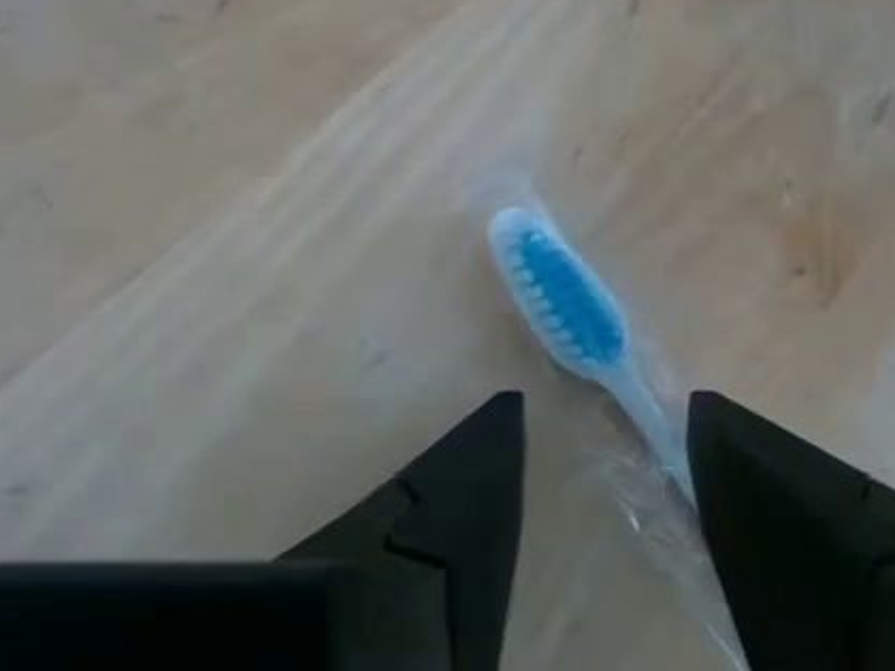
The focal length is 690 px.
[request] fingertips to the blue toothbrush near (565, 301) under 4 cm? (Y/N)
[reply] Y
